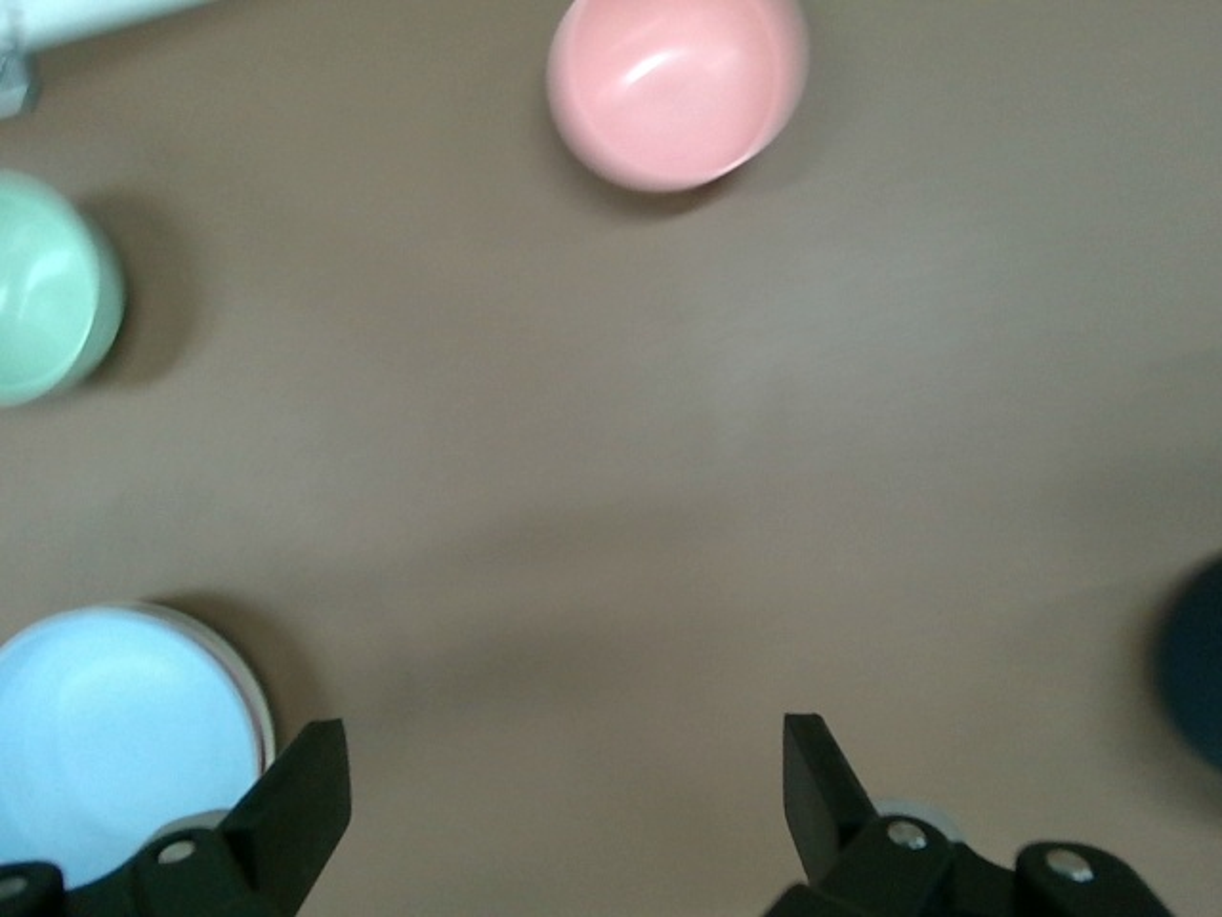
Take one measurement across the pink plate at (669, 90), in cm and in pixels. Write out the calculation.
Actual size ≈ 14.7 cm
Edge pixels: (550, 95), (799, 95)
Apparent size = 799 - 550 = 249 px
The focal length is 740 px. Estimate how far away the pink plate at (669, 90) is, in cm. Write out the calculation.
Depth = focal length * actual size / apparent size = 740 * 14.7 / 249 = 43.7 cm
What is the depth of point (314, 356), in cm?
48.5
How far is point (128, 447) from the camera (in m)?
0.506
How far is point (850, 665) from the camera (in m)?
0.466
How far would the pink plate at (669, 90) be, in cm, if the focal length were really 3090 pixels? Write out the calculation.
Depth = focal length * actual size / apparent size = 3090 * 14.7 / 249 = 182.4 cm
